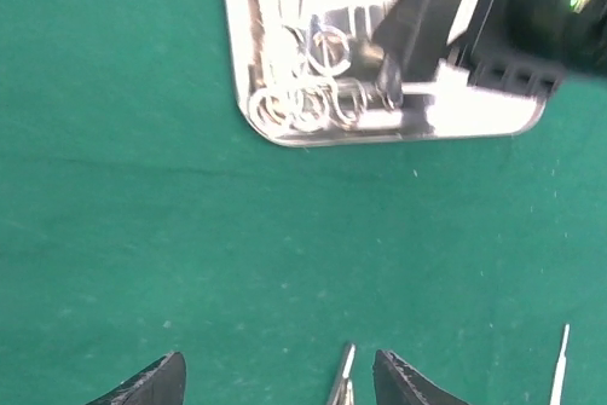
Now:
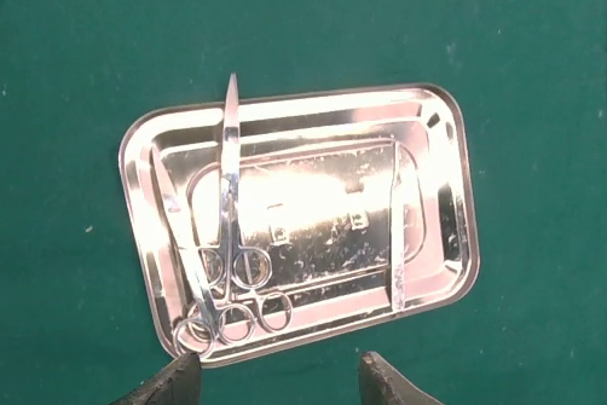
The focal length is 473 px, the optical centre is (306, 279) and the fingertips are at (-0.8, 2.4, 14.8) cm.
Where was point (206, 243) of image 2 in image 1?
[292, 19]
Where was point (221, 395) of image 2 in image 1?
[283, 181]
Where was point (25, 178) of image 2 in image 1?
out of view
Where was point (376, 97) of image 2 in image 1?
out of view
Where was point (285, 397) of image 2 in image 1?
[345, 198]
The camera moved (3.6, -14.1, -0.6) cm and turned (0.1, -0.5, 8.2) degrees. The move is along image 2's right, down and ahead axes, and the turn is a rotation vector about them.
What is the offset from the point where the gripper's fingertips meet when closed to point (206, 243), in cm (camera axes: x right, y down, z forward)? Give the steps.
Same point in image 1: (292, 19)
Lens distortion: small
Without the rotation = (292, 19) rotated by (-0.1, 0.5, -8.2) degrees = (259, 25)
Disparity in y = 25 - 243 = -218 px
Pixels from centre = 25 - 279 = -254 px
Depth = (focal length * move down - pixels from centre * move ahead) / disparity = (473 * (-14.1) - (-254) * (-0.6)) / (-218) = (-6669.3 - 152.4) / (-218) = -6821.7 / (-218) = 31.3 cm
Right of the camera = (x - centre x) * depth / focal length = (206 - 306) * 31.3 / 473 = -6.6 cm
Down from the camera = (y - centre y) * depth / focal length = (243 - 279) * 31.3 / 473 = -2.4 cm
Offset = (right, down, depth) - fingertips = (-6.6, -2.4, 31.3) - (-0.8, 2.4, 14.8) = (-5.8, -4.8, 16.5) cm
If I closed now, would that point be between the fingertips? no
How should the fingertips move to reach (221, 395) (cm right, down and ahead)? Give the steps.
Same point in image 1: (283, 181)
Lens distortion: small
Without the rotation = (283, 181) rotated by (-0.1, 0.5, -8.2) degrees = (273, 186)
Disparity in y = 186 - 395 = -209 px
Pixels from centre = 186 - 279 = -93 px
Depth = (focal length * move down - pixels from centre * move ahead) / disparity = (473 * (-14.1) - (-93) * (-0.6)) / (-209) = (-6669.3 - 55.8) / (-209) = -6725.1 / (-209) = 32.2 cm
Right of the camera = (x - centre x) * depth / focal length = (221 - 306) * 32.2 / 473 = -5.8 cm
Down from the camera = (y - centre y) * depth / focal length = (395 - 279) * 32.2 / 473 = 7.9 cm
Offset = (right, down, depth) - fingertips = (-5.8, 7.9, 32.2) - (-0.8, 2.4, 14.8) = (-5.0, 5.5, 17.4) cm
If I closed now, would that point be between the fingertips? no
